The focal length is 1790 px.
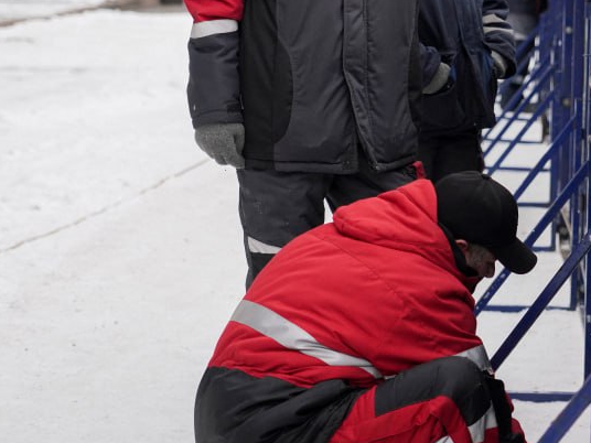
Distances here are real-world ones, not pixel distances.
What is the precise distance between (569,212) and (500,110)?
6.24 metres

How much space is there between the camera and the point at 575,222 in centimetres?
573

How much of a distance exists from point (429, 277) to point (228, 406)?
1.52 ft

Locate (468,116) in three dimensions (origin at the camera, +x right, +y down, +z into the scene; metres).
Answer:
(0.49, -0.30, 5.10)

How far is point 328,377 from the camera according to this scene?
3518 mm

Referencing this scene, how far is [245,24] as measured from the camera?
4.30 meters

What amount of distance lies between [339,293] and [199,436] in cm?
41

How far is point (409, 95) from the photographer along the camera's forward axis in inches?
174

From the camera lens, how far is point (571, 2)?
276 inches

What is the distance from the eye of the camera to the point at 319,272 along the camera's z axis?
351cm

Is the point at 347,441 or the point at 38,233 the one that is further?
the point at 38,233

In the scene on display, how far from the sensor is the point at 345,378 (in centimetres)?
354

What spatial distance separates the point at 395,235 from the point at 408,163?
95cm

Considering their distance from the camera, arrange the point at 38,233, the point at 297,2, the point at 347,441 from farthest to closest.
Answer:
1. the point at 38,233
2. the point at 297,2
3. the point at 347,441

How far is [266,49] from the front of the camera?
4.28m

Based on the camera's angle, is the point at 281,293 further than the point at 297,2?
No

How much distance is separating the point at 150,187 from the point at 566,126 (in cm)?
358

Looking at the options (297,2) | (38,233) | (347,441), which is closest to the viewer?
(347,441)

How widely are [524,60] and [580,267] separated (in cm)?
460

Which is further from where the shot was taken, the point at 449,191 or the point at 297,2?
the point at 297,2

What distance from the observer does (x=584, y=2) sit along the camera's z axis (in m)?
5.50

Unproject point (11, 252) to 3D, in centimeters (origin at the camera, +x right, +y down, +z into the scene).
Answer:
(-113, 12, 726)

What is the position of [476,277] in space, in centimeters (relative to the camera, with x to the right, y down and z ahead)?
(37, 11, 362)
